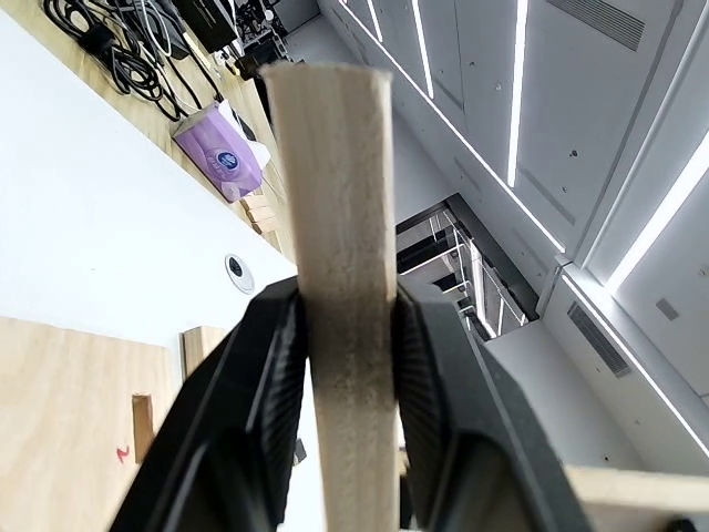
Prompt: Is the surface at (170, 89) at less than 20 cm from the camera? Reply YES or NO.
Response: NO

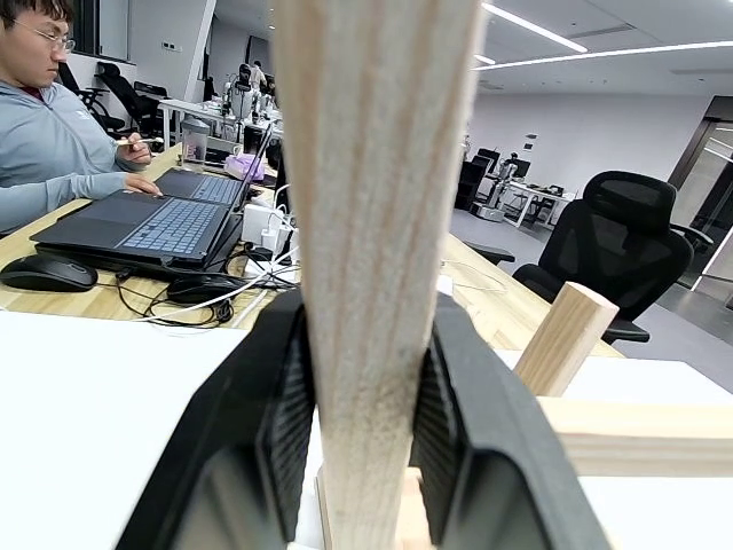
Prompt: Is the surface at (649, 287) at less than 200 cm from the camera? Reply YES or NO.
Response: YES

